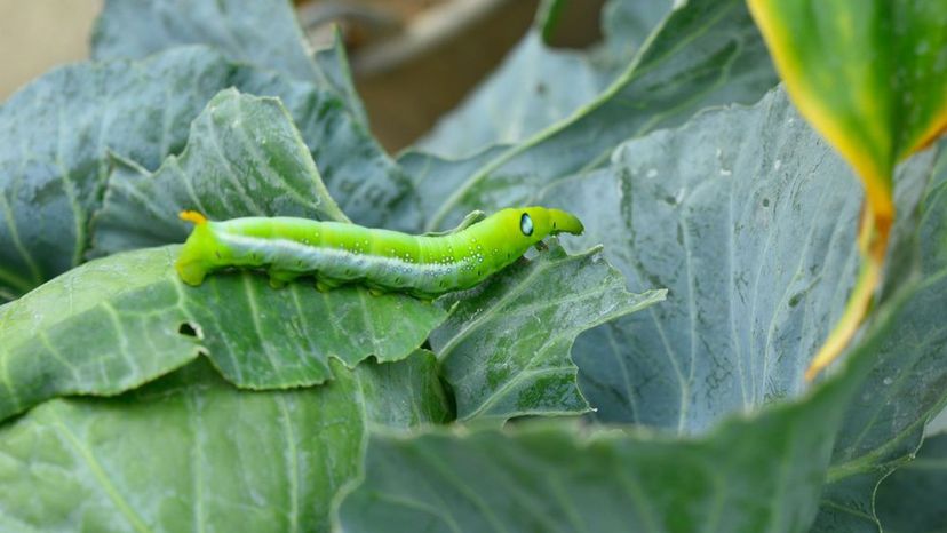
Operator: Work out how far the large green leaf at x=718, y=262 is from the camera's viewpoint. Use millimetres.
Robot: 325
